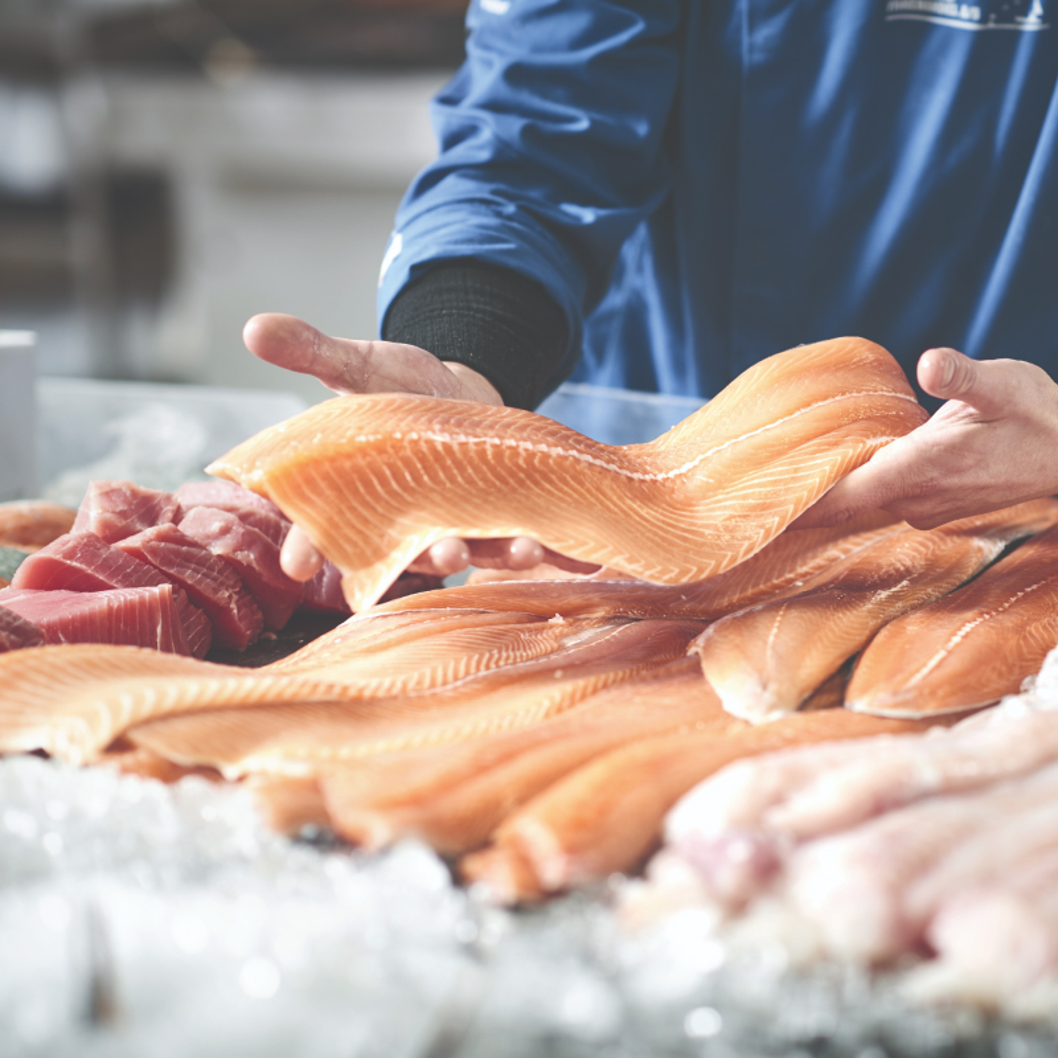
Depth estimate for the pale fish fillet @ column 574, row 476, please.
Answer:
0.756 m
Depth estimate for the tuna chunk @ column 103, row 575, please.
Answer:
0.807 m
Depth estimate for the sliced red fish meat @ column 201, row 582, please.
Answer:
0.827 m
Depth estimate for point column 766, row 806, please.
Answer:
0.610 m
Depth estimate for point column 597, row 594, please.
Answer:
0.824 m
Depth estimate for point column 595, row 143, please.
Answer:
1.126 m
Find the distance between the tuna chunk @ column 103, row 575 and the pale fish fillet @ column 574, row 476.
Answer:
0.269 m
